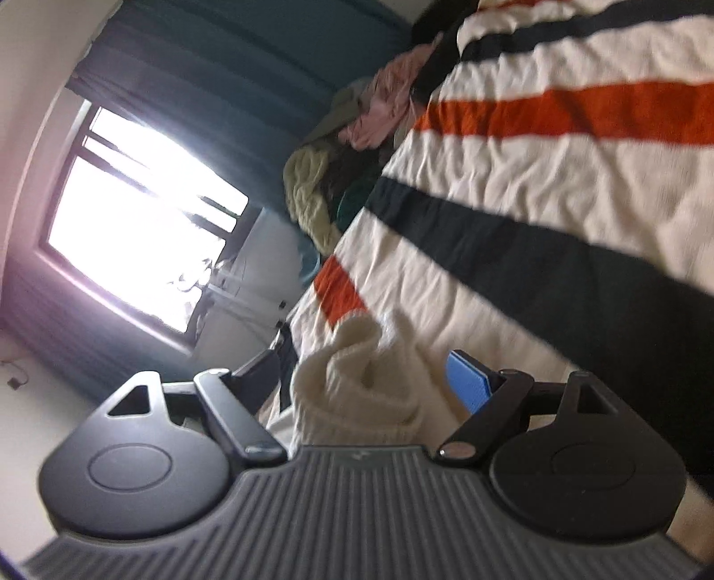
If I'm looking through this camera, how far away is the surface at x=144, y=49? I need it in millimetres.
Its depth is about 1310mm.
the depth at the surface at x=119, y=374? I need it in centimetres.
About 183.0cm from the camera.
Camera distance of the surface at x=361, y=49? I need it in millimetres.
About 1618mm.
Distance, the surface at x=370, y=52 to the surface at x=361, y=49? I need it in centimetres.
Approximately 5.6cm.
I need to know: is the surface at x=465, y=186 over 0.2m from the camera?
yes
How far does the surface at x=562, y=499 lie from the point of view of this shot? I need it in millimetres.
Looks like 39mm.
